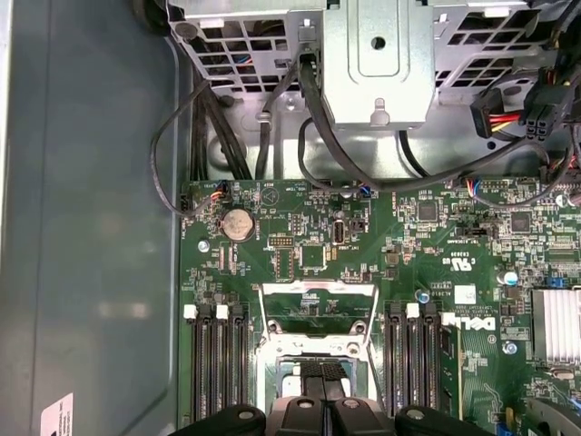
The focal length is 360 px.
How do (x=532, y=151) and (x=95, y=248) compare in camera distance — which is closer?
(x=95, y=248)

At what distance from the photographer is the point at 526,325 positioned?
22.2 centimetres

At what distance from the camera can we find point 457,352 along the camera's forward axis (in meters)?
0.19

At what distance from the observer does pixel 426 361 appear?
8.73 inches

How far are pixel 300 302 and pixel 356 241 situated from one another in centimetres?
5.4

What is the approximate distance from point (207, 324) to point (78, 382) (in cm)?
9.4

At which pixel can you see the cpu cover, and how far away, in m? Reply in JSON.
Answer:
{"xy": [309, 286], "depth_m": 0.232}

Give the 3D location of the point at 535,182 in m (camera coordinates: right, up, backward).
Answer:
(0.156, 0.026, -0.227)

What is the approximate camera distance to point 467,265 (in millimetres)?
227

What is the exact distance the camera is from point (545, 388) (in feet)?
0.72

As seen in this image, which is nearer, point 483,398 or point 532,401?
point 532,401

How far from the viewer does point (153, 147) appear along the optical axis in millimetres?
203

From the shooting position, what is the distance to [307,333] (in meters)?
0.23

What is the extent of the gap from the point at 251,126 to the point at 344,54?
0.383 ft

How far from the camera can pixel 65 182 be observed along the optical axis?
13.1 cm

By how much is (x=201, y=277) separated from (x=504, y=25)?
22.0cm

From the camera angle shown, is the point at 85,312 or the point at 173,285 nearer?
the point at 85,312

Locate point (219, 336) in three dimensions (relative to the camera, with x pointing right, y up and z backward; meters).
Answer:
(-0.046, -0.074, -0.233)

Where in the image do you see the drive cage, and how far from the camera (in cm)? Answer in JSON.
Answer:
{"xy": [377, 54], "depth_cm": 15.6}
